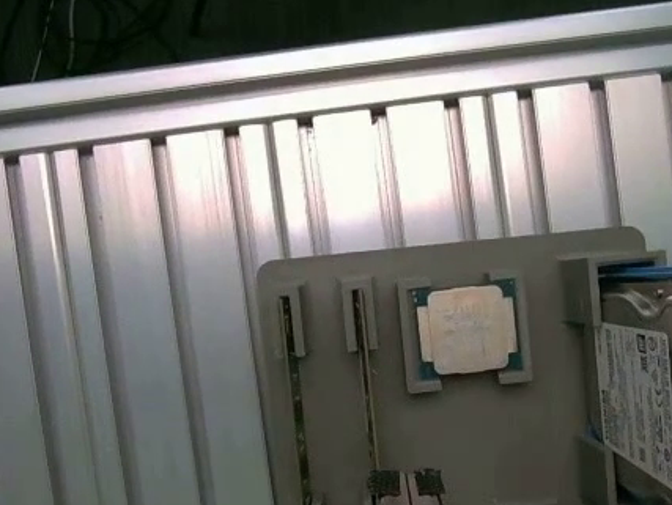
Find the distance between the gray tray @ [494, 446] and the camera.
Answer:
31.5 centimetres or so.
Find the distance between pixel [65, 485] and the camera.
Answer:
33.1 centimetres or so.
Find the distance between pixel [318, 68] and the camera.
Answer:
33.7 centimetres or so.
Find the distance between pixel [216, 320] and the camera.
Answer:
33.3 centimetres or so.
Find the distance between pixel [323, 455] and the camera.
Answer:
31.8 centimetres or so.
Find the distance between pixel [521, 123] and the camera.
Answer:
33.4 centimetres or so.
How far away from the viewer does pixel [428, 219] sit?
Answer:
It's roughly 33.0 centimetres from the lens.
